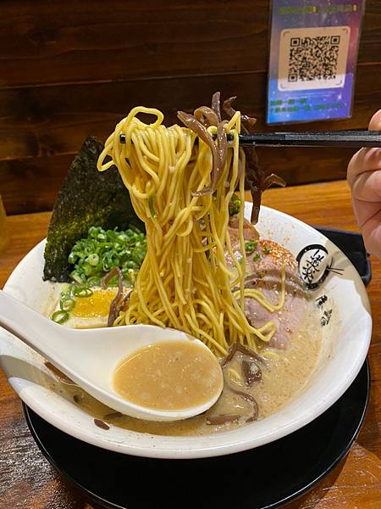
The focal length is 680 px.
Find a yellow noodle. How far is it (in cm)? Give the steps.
Position in the image: (179, 234)
Edge pixels: (149, 109), (220, 353)
Apparent size = √((220 - 149)² + (353 - 109)²) = 254 px
Actual size ≈ 13.8 cm
Depth = focal length × actual size / apparent size = 680 × 13.8 / 254 = 36.9 cm
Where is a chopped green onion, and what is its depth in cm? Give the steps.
Position in the image: (107, 254)
Edge pixels: (73, 267), (146, 240)
Apparent size = √((146 - 73)² + (267 - 240)²) = 78 px
Actual size ≈ 5.2 cm
Depth = focal length × actual size / apparent size = 680 × 5.2 / 78 = 45.3 cm
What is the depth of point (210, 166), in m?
0.34
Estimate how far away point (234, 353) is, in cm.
38.3
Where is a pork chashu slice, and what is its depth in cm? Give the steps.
Position in the image: (271, 284)
Edge pixels: (245, 220), (291, 337)
Apparent size = √((291 - 245)² + (337 - 220)²) = 126 px
Actual size ≈ 7.8 cm
Depth = focal length × actual size / apparent size = 680 × 7.8 / 126 = 42.1 cm
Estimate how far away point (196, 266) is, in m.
0.38
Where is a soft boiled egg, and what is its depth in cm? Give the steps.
Position in the image: (91, 309)
Edge pixels: (63, 324), (129, 288)
Apparent size = √((129 - 63)² + (324 - 288)²) = 75 px
Actual size ≈ 4.7 cm
Depth = focal length × actual size / apparent size = 680 × 4.7 / 75 = 42.6 cm
